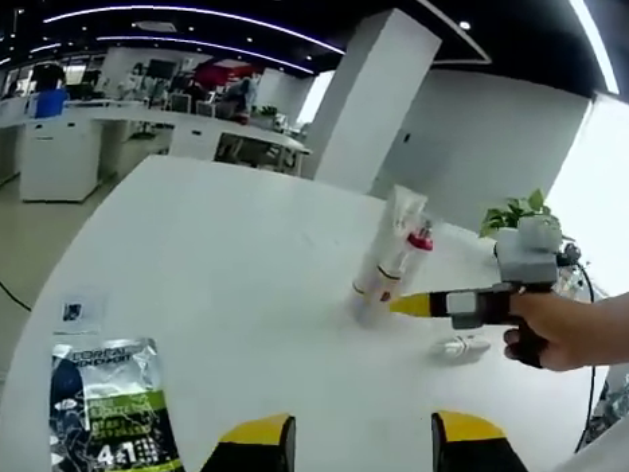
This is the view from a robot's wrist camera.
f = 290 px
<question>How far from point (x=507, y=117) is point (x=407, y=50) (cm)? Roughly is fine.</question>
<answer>121 centimetres</answer>
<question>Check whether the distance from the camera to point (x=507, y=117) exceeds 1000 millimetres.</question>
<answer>Yes</answer>
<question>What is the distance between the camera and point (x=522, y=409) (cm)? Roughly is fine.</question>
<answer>27 centimetres</answer>
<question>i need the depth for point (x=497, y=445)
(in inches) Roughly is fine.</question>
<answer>2 inches</answer>
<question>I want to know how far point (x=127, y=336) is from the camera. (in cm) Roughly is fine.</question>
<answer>22 centimetres</answer>
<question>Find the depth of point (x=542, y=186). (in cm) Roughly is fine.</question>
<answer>191 centimetres</answer>
